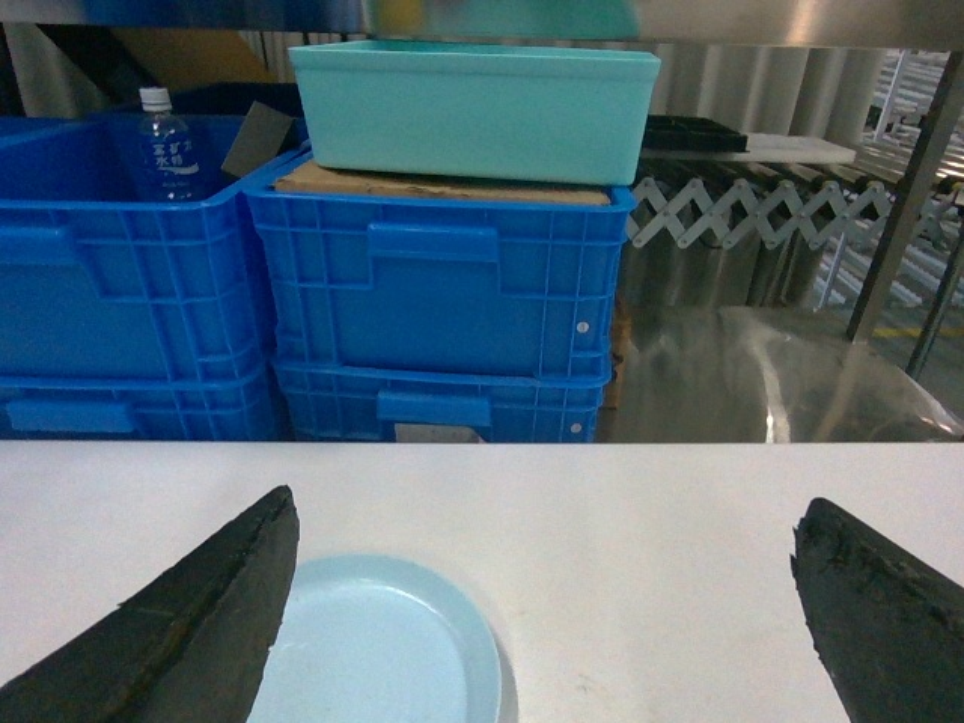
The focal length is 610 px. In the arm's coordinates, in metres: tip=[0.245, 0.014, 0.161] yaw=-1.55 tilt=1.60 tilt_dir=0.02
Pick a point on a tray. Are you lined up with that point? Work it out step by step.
Tray: at (378, 646)
Spot straight below the gripper: below the picture
Offset right in the picture ~ -0.074 m
Offset up in the picture ~ 0.157 m
Picture right, in the arm's axes = (cos(yaw), sin(yaw)) = (cos(-1.55), sin(-1.55)) = (0.021, -1.000)
Picture up, in the arm's axes = (-sin(yaw), cos(yaw)) = (1.000, 0.021)
Move = offset right * picture right + offset up * picture up = -0.074 * (0.021, -1.000) + 0.157 * (1.000, 0.021) = (0.155, 0.077) m
Target = tip + move = (0.245, 0.014) + (0.155, 0.077) = (0.400, 0.091) m
Length of the move = sqrt(0.155**2 + 0.077**2) = 0.173 m
Lined up (within 0.02 m)? 0.173 >= 0.02, so no
